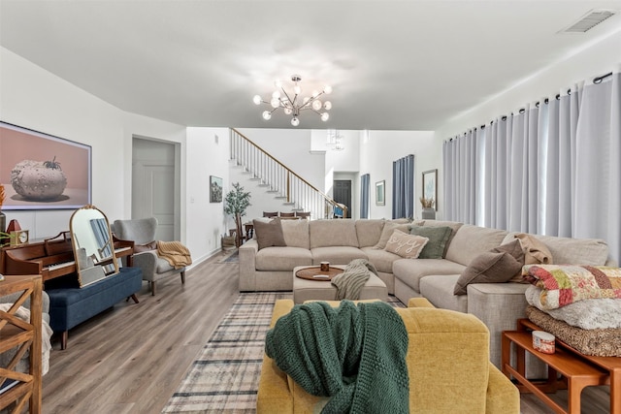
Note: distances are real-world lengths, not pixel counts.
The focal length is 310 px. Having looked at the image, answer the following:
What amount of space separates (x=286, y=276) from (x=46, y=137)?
2970 millimetres

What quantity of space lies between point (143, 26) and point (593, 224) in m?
3.80

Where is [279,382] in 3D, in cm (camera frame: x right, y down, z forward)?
(-10, 55, 98)

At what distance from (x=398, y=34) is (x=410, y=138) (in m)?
4.53

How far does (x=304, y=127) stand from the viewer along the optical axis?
5.35m

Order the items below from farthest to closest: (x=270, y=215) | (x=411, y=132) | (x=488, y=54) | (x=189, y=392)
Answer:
(x=270, y=215) > (x=411, y=132) > (x=488, y=54) > (x=189, y=392)

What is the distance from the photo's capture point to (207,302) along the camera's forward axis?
3.69 m

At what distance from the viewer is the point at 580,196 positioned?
2621 mm

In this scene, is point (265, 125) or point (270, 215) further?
point (270, 215)

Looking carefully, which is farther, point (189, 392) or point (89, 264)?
point (89, 264)

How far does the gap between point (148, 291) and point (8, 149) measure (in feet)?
7.21

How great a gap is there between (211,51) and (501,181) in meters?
3.50

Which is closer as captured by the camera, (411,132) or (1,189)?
(1,189)

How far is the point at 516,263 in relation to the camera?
7.39ft

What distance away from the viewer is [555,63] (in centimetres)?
296

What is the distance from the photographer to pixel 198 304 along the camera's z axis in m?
3.59

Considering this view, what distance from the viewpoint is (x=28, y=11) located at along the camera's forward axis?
2.11 m

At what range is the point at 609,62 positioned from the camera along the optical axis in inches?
98.0

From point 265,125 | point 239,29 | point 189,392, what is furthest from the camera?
point 265,125

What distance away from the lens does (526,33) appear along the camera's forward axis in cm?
239

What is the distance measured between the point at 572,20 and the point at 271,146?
8.04 metres

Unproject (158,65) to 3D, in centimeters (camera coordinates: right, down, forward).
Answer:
(-142, -133, 295)

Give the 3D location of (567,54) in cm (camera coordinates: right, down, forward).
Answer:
(227, -135, 278)
